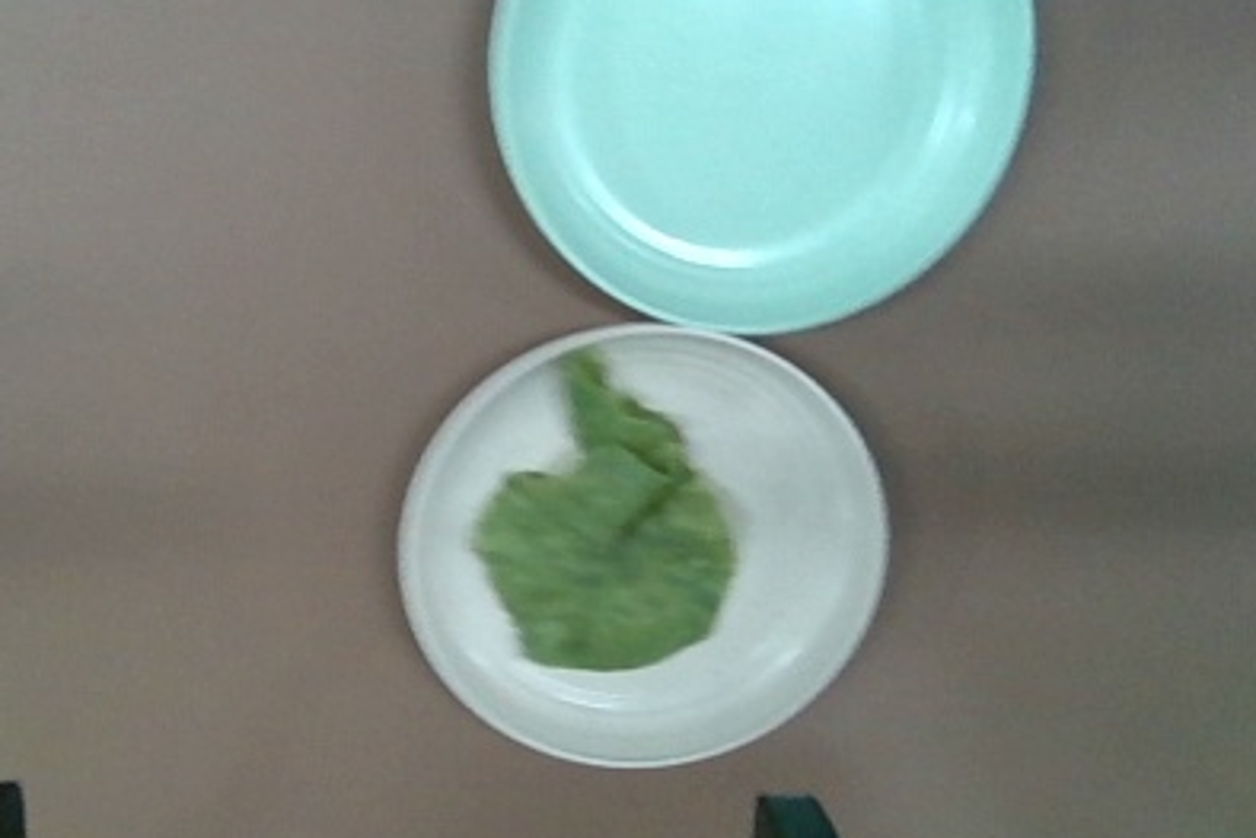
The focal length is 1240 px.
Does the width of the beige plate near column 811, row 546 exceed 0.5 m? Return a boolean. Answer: False
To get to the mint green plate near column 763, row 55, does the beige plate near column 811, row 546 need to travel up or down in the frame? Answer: Up.
